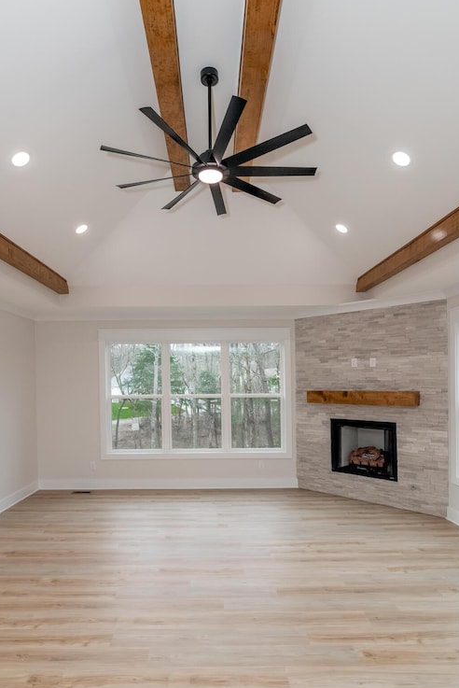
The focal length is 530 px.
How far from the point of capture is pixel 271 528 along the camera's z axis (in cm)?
540

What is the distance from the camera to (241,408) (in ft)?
24.6

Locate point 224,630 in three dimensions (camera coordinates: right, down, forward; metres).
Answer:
(-0.03, 1.77, 3.32)

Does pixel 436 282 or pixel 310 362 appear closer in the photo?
pixel 436 282

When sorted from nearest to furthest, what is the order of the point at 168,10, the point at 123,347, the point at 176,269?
the point at 168,10, the point at 176,269, the point at 123,347

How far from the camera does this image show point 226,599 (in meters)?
3.75

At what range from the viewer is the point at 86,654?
303 centimetres

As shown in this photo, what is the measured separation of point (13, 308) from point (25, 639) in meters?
4.25

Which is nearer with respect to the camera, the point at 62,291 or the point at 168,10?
the point at 168,10

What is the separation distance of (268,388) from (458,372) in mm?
2598

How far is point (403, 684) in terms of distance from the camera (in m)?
2.77

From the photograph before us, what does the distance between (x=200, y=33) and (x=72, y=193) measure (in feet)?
6.09

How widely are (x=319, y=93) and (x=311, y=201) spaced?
67.2 inches

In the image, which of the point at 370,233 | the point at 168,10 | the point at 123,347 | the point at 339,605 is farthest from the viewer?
the point at 123,347

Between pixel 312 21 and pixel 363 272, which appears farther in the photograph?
pixel 363 272

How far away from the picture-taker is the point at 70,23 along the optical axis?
2.77 meters

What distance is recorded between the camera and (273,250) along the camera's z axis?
241 inches

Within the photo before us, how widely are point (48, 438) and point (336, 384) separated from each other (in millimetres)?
3984

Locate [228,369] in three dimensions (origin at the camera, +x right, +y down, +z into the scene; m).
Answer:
(-0.02, 0.35, 7.46)

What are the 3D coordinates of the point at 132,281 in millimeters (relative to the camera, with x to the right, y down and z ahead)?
(-1187, -760, 6446)

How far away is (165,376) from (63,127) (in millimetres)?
4332

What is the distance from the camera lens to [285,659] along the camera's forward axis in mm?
3008

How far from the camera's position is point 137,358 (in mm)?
7484
